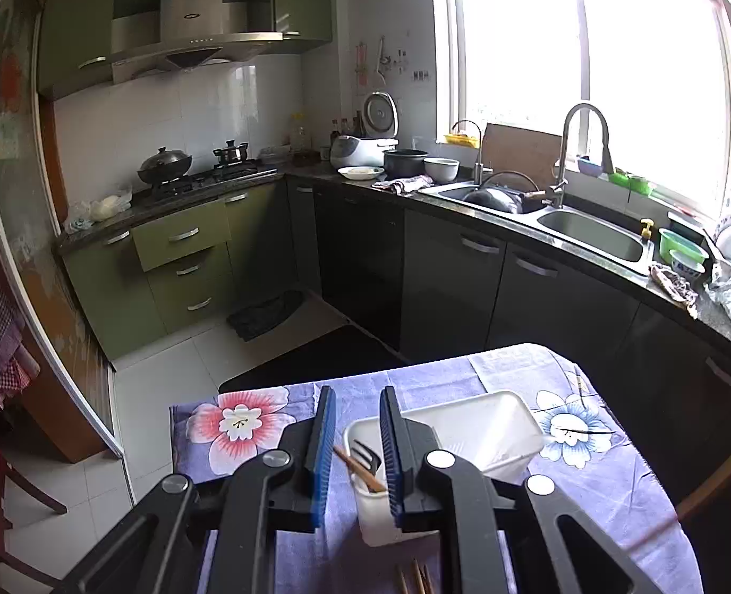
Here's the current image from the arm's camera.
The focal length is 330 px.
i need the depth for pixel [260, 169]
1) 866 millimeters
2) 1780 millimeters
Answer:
2) 1780 millimeters
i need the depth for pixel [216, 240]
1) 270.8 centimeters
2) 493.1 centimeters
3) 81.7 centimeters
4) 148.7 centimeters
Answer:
4) 148.7 centimeters
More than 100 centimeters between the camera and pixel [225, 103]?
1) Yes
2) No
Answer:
1) Yes
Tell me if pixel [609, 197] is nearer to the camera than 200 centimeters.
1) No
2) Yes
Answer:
2) Yes
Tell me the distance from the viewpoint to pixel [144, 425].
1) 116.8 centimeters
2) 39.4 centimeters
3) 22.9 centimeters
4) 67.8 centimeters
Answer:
1) 116.8 centimeters
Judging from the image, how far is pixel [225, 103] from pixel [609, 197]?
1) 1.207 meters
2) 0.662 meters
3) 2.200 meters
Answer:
3) 2.200 meters
